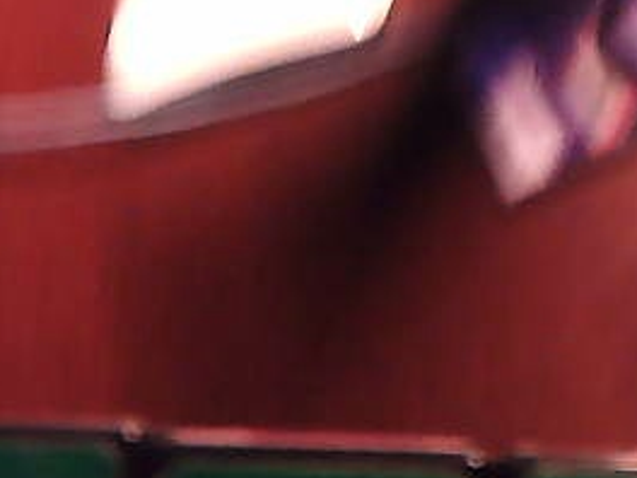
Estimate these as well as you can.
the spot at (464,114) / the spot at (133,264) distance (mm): 119
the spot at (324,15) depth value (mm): 385
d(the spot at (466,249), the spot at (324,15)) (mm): 107
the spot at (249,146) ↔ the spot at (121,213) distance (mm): 48
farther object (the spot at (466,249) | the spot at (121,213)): spot at (121,213)
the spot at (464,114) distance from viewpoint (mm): 356
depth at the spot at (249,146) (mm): 385
